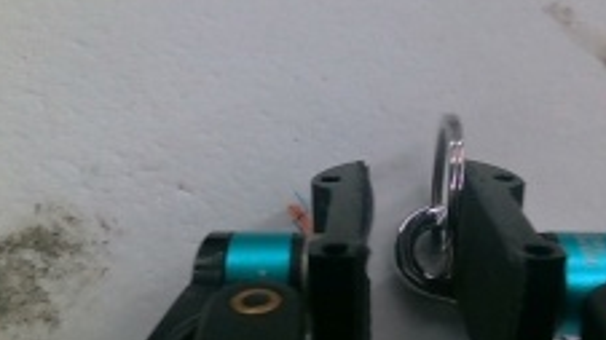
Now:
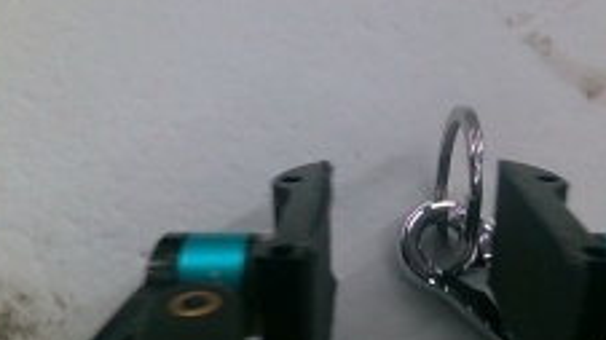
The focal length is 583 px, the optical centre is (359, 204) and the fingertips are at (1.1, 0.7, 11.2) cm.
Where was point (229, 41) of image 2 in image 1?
out of view
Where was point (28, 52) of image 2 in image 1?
[79, 2]
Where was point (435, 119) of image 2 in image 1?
[457, 79]
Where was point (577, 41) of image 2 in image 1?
[597, 12]
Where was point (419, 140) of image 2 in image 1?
[442, 97]
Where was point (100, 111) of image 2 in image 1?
[144, 57]
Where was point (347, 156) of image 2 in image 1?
[374, 108]
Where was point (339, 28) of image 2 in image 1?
out of view
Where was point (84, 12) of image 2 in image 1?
out of view
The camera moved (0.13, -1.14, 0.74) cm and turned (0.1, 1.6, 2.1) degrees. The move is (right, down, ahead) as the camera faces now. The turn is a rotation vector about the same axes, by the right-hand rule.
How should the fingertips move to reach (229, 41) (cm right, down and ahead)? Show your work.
Same point in image 1: out of view, so can't triangulate
Depth by eye: about 13.4 cm
Right of the camera = (x - centre x) * depth / focal length = (229 - 359) * 13.4 / 583 = -3.0 cm
Down from the camera = (y - centre y) * depth / focal length = (41 - 204) * 13.4 / 583 = -3.7 cm
From the fingertips = (right, down, depth) - fingertips = (-3.0, -3.7, 13.4) - (1.1, 0.7, 11.2) = (-4.1, -4.4, 2.2) cm
Would the fingertips close on that exact spot? no
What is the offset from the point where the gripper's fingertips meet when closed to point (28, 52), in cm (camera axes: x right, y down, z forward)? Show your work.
Same point in image 1: (79, 2)
Lens distortion: small
Without the rotation = (79, 2) rotated by (-0.1, -1.6, -2.1) degrees = (52, 11)
Parallax in y = 11 - 52 = -41 px
Pixels from centre = 11 - 204 = -193 px
Depth = (focal length * move down - pixels from centre * move ahead) / parallax = (583 * (-1.14) - (-193) * 0.74) / (-41) = (-664.62 - (-142.82)) / (-41) = -521.8 / (-41) = 12.7 cm
Right of the camera = (x - centre x) * depth / focal length = (28 - 359) * 12.7 / 583 = -7.2 cm
Down from the camera = (y - centre y) * depth / focal length = (52 - 204) * 12.7 / 583 = -3.3 cm
From the fingertips = (right, down, depth) - fingertips = (-7.2, -3.3, 12.7) - (1.1, 0.7, 11.2) = (-8.3, -4.0, 1.5) cm
Would the fingertips close on that exact spot? no
